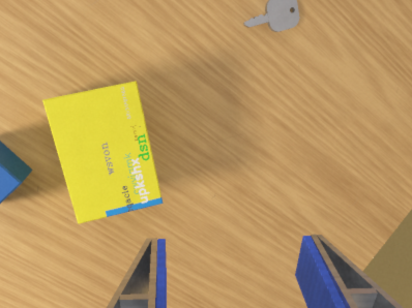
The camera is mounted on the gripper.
The lateral correction needed for the box @ (x=104, y=151) is to the left.
The forward offset of the key @ (x=278, y=13) from the gripper's fingertips along the gripper's axis is 23 cm.
Counting only the direction the gripper points, the box @ (x=104, y=151) is ahead of the jaw tips by 13 cm.
Lining my fingers up with the key @ (x=278, y=13) takes a sideways move of 6 cm to the right.
